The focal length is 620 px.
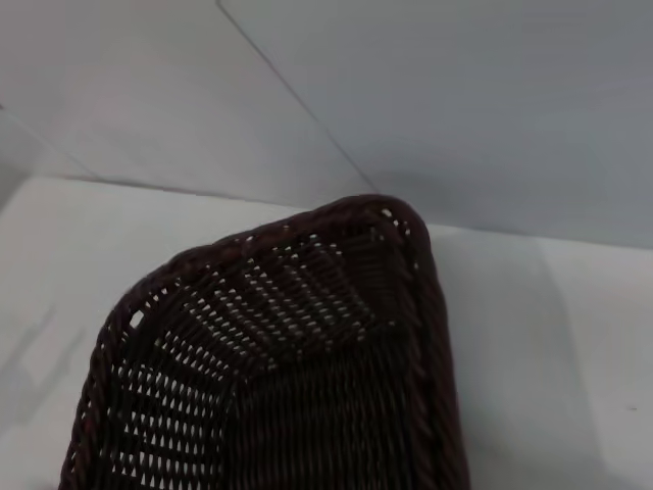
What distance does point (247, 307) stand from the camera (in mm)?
407

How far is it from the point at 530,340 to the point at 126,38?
29.9cm

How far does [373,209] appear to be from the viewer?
0.33 m

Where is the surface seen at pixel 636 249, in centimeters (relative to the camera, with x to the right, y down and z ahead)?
(17.1, 0.2, 35.3)

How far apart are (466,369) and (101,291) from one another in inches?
14.85

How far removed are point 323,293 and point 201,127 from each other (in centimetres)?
15.4

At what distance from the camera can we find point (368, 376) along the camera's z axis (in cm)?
40.0

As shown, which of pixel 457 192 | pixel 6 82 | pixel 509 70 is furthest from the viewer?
pixel 6 82

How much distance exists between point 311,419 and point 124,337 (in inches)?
5.07

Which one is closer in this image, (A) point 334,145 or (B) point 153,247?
(A) point 334,145

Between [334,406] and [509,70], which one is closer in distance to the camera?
[509,70]

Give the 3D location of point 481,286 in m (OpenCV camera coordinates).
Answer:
(0.094, 0.025, 0.392)

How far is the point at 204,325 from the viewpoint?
1.342ft

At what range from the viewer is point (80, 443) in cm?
34.6

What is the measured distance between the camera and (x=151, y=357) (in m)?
0.39

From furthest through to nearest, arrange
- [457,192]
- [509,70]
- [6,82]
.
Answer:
[6,82] > [457,192] > [509,70]

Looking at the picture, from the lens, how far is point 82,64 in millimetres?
437

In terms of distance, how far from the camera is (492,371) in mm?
361

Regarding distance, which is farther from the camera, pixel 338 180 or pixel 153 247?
pixel 153 247

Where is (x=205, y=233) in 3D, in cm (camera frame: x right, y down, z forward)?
(-11.5, -1.2, 55.4)

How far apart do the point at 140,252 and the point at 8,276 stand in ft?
0.73

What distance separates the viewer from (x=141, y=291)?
38.5 centimetres

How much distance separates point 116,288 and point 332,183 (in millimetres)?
261
